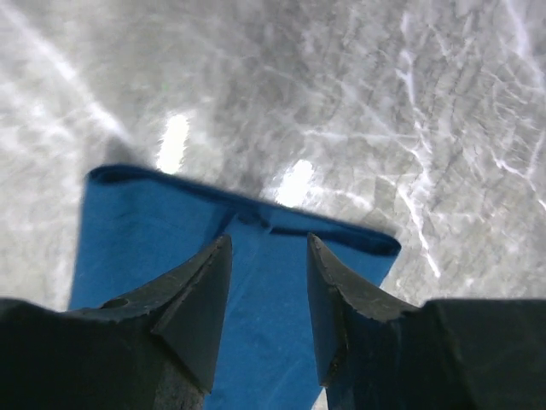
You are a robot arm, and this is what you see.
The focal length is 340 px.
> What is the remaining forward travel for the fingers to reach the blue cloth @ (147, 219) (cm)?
Around 3.1 centimetres forward.
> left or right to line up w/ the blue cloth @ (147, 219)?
For the blue cloth @ (147, 219), it's left.
